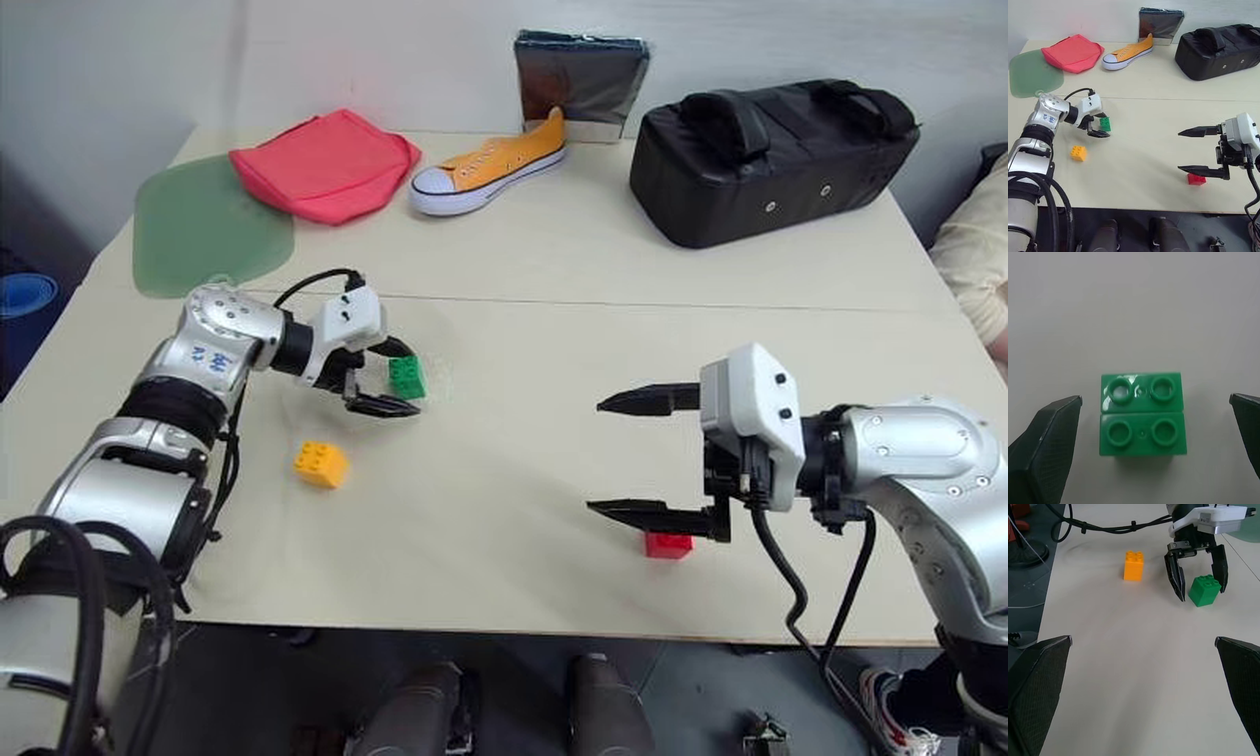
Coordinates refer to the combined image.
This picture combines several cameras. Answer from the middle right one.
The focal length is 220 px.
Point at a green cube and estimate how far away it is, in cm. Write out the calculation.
Pixel: (1142, 421)
Edges: (1100, 415), (1183, 414)
Apparent size = √((1183 - 1100)² + (415 - 414)²) = 83 px
Real size ≈ 3.5 cm
Depth = focal length × real size / apparent size = 220 × 3.5 / 83 = 9.3 cm
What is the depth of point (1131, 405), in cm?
9.3
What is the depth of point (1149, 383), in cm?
9.5
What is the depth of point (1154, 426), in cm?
8.7
